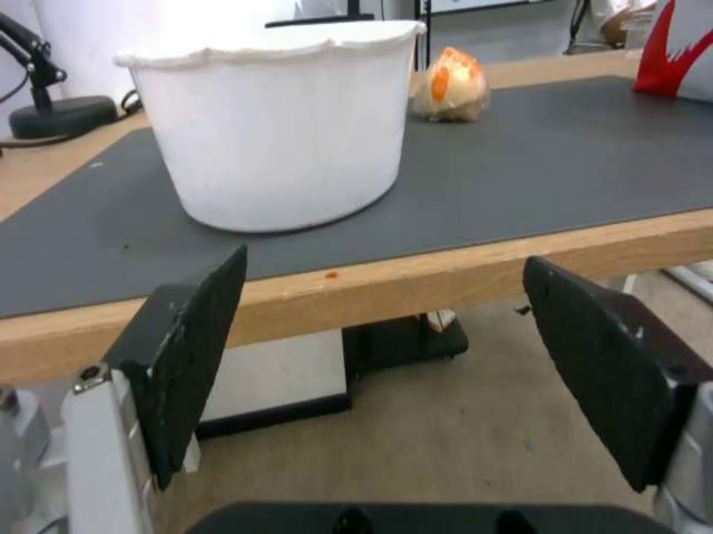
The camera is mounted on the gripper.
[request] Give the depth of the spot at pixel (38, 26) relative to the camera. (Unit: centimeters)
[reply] 65.7
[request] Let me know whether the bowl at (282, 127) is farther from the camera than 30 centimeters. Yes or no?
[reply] no
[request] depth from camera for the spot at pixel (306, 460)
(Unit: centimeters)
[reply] 104.1
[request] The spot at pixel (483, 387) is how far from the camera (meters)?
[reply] 1.193
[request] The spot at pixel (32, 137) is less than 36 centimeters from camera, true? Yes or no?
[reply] no
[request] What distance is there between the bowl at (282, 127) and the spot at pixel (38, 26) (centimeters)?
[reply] 73.7
